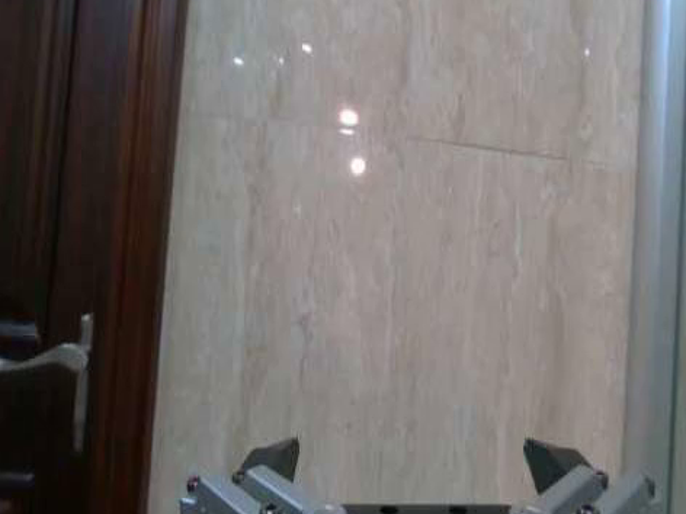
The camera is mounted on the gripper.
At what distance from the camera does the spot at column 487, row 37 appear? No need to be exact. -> 49 centimetres
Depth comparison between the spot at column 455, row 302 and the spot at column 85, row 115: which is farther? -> The spot at column 85, row 115
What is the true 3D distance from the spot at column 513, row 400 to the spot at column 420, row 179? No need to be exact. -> 19 centimetres
